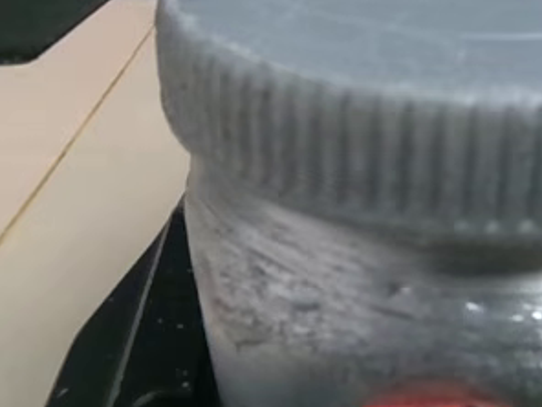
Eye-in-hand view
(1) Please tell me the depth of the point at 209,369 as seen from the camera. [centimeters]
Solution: 6.4 cm
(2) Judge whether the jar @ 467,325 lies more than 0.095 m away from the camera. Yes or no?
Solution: No
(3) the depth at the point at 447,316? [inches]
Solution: 2.0 in
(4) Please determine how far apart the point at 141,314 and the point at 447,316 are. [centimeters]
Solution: 2.9 cm
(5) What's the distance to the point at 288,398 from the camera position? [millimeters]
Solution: 57 mm
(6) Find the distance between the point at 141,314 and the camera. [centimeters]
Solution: 6.8 cm
